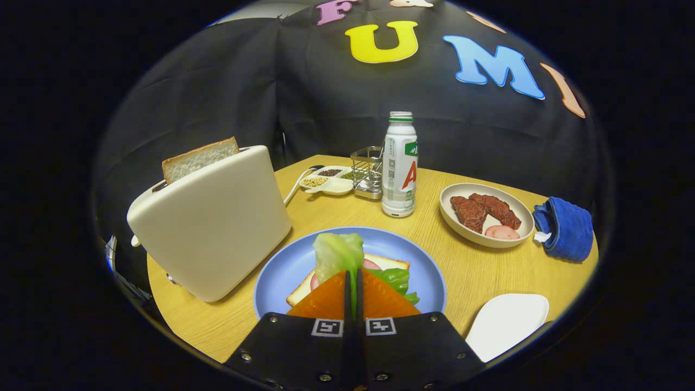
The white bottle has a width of 5.7 centimetres.
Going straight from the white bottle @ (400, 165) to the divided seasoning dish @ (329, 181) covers 22.4 centimetres.
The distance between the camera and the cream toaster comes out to 15.6 centimetres.
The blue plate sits 20.7 centimetres from the camera.
